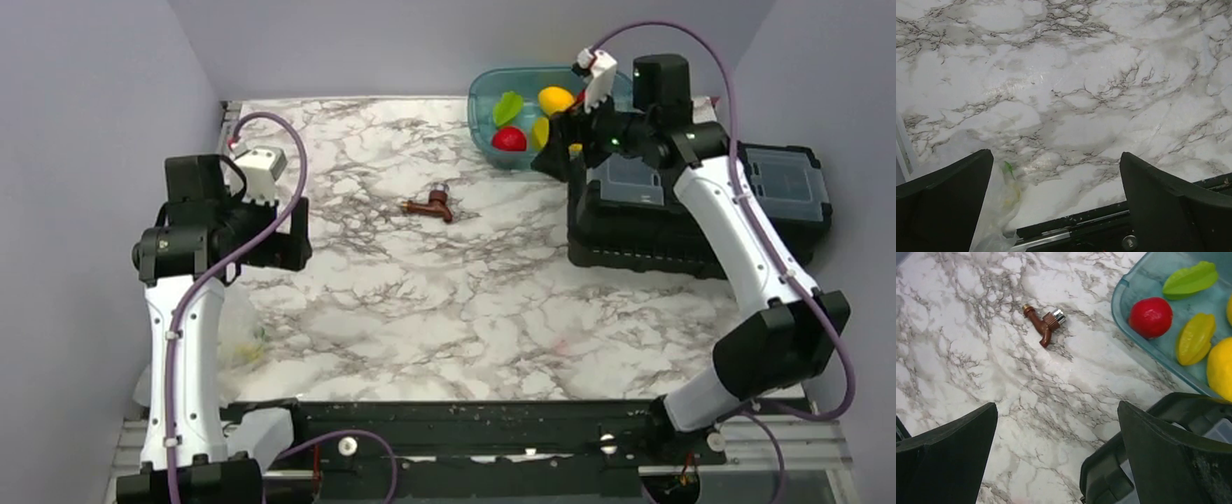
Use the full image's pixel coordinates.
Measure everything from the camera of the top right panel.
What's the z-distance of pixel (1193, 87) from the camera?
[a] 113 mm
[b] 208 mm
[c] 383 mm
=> [c] 383 mm
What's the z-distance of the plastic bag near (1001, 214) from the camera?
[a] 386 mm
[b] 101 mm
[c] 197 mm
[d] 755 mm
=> [a] 386 mm
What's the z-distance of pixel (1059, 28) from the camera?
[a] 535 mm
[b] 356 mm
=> [b] 356 mm
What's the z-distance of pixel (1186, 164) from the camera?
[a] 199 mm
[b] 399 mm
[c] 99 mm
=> [b] 399 mm
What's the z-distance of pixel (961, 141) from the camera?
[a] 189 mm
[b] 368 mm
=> [b] 368 mm
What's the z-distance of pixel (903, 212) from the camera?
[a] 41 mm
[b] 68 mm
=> [b] 68 mm
